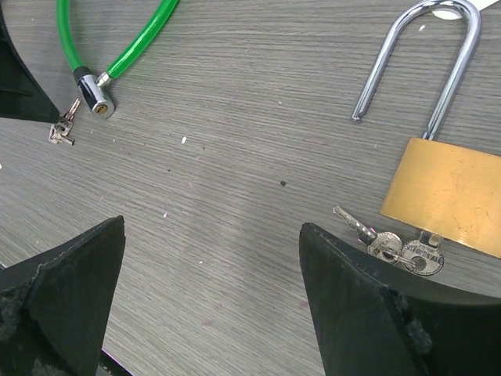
Which way, right or left in the image, would the small key at pixel <384, 242> be shoved if the yellow block at pixel <463, 191> were pushed straight into it? left
Measuring sideways from the yellow block at pixel <463, 191>, which edge of the frame, right or left, could a ruler reach in the shortest distance? right
